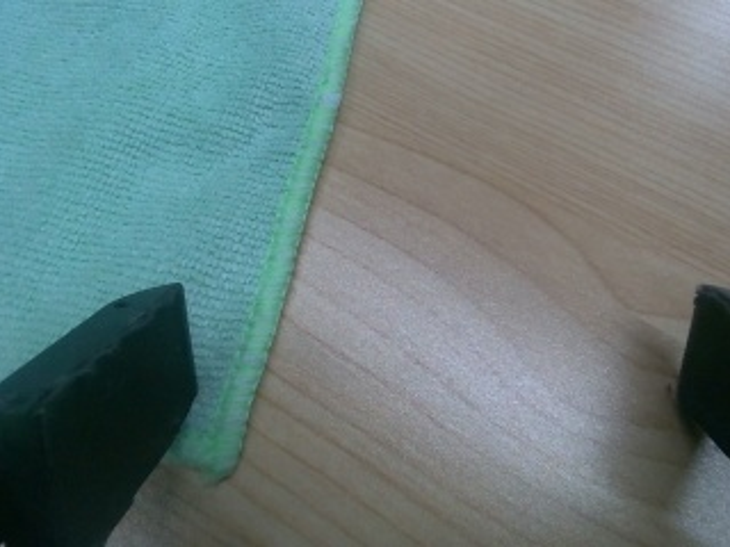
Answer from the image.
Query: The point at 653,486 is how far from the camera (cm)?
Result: around 8.8 cm
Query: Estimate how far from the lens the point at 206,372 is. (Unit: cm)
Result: around 10.0 cm
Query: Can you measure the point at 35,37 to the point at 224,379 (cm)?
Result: around 11.3 cm
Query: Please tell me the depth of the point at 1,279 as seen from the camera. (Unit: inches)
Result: around 4.4 in
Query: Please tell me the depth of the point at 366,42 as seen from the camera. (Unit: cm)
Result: around 13.4 cm
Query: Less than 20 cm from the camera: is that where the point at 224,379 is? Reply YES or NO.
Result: YES
